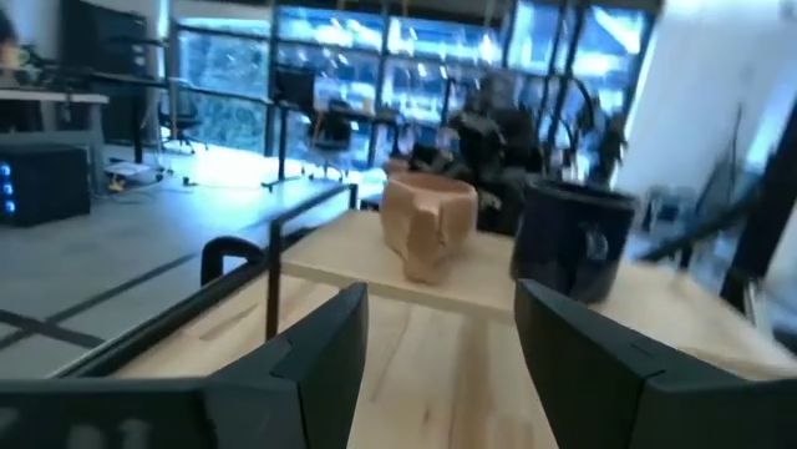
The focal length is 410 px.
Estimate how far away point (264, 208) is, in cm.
352.6
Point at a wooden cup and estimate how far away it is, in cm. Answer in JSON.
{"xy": [426, 222], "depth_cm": 30.4}
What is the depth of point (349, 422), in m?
0.09
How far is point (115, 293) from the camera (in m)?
1.93
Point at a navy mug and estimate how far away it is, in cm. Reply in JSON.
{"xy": [573, 237], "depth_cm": 30.6}
